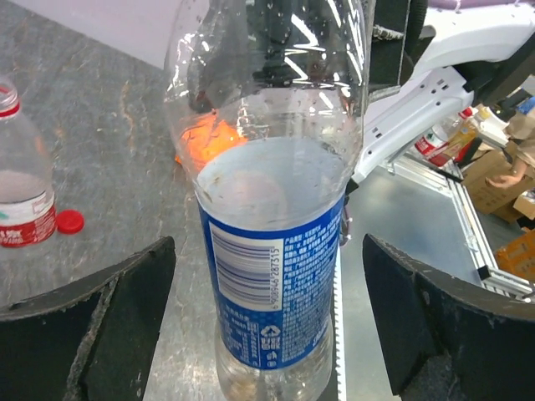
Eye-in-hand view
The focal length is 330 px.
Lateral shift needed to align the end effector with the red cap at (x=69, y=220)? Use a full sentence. The off-center distance of the red cap at (x=69, y=220) from the gripper centerline is 255 millimetres left.
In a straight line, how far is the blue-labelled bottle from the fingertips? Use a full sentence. Distance from the claw tips to the blue-labelled bottle is estimated at 80 millimetres.
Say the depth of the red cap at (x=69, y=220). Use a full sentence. The red cap at (x=69, y=220) sits 413 millimetres from the camera.
